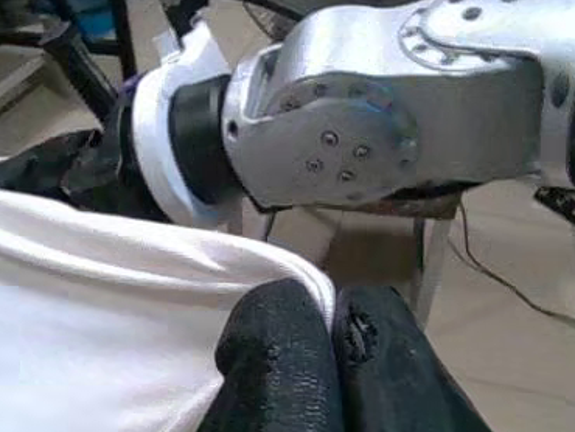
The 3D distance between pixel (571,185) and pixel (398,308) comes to 14 cm.
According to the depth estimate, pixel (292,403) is 6 cm from the camera.
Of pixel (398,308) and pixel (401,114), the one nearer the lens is pixel (398,308).
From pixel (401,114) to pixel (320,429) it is 15 cm.
